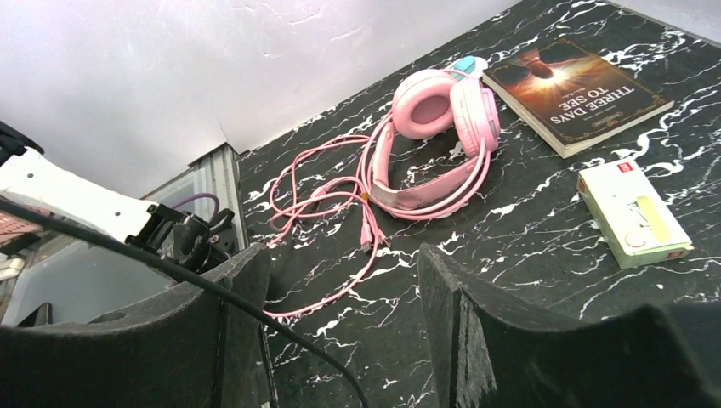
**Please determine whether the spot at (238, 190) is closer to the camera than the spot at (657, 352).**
No

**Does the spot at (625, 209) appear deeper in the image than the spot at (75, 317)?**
No

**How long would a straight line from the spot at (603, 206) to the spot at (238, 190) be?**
56.6 cm

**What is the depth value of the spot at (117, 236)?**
44.2 cm

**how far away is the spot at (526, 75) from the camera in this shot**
55.8 cm

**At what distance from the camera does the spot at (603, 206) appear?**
38.1 cm

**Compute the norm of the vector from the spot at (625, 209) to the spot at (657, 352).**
40.8 cm

